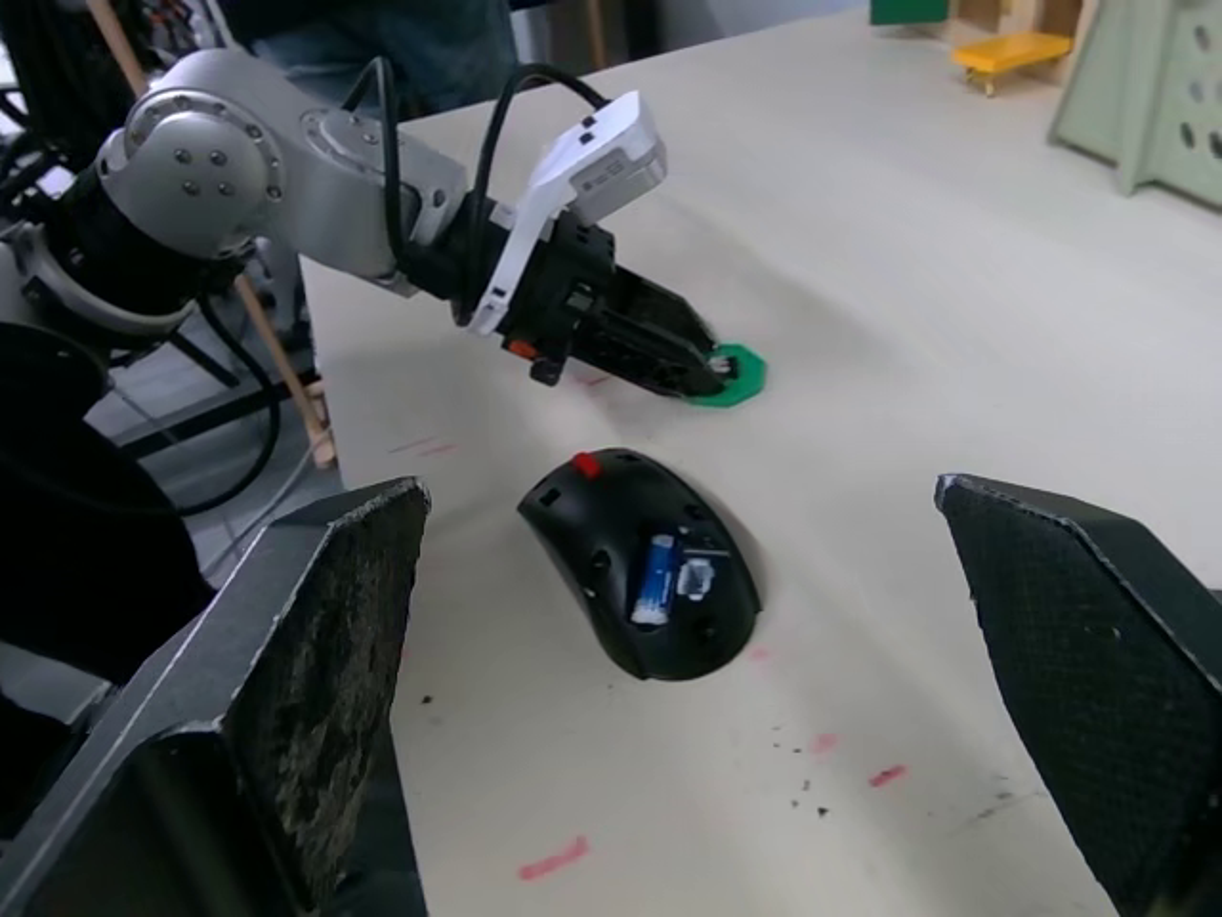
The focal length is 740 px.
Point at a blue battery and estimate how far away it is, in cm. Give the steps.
Location: (655, 593)
Opposite edges: (647, 626), (670, 535)
Apparent size = √((670 − 647)² + (626 − 535)²) = 94 px
Physical size ≈ 3.4 cm
Distance = focal length × physical size ÷ apparent size = 740 × 3.4 ÷ 94 = 26.8 cm
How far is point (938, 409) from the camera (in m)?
0.32
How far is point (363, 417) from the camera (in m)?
0.39
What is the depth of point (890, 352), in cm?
35.7
